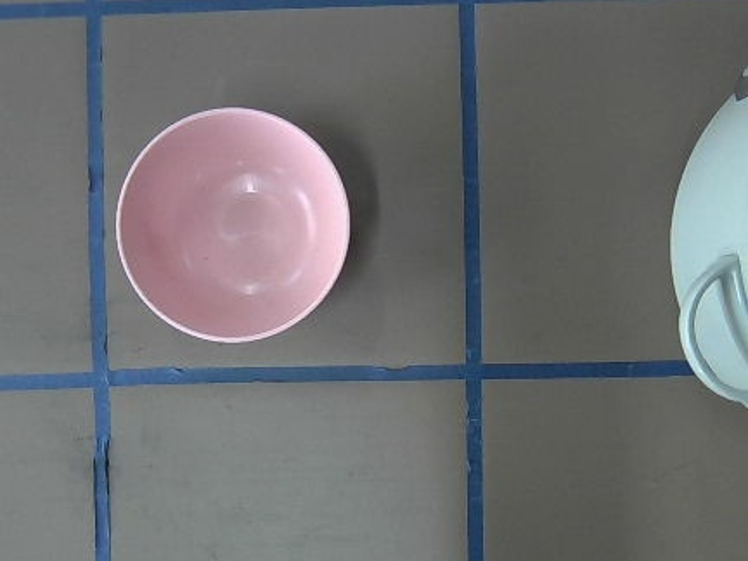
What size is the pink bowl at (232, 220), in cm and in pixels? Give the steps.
True size: about 13.4 cm
Edge pixels: (196, 334), (270, 114)
Size in the image = sqrt((270 - 196)^2 + (334 - 114)^2) = 232 px
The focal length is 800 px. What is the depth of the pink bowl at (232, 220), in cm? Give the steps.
Distance = focal length * true size / size in the image = 800 * 13.4 / 232 = 46.2 cm
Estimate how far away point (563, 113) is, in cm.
50.5
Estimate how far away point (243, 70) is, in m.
0.513
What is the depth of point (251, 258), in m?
0.508
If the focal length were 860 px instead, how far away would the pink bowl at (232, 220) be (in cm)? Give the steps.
Distance = focal length * true size / size in the image = 860 * 13.4 / 232 = 49.7 cm
